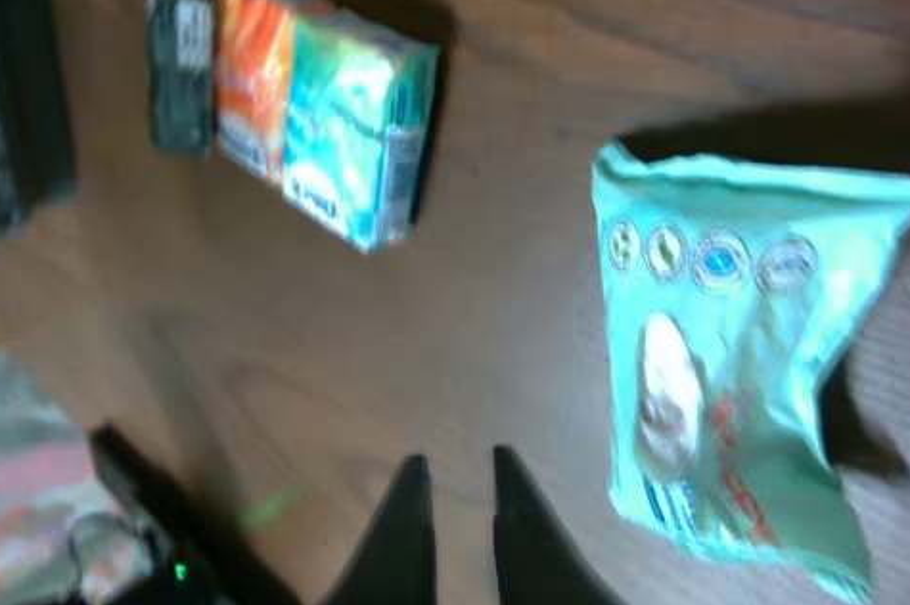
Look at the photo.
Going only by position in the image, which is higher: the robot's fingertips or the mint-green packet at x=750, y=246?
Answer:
the mint-green packet at x=750, y=246
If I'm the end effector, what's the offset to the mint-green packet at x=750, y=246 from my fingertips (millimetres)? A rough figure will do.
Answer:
66 right; 21 up; 54 forward
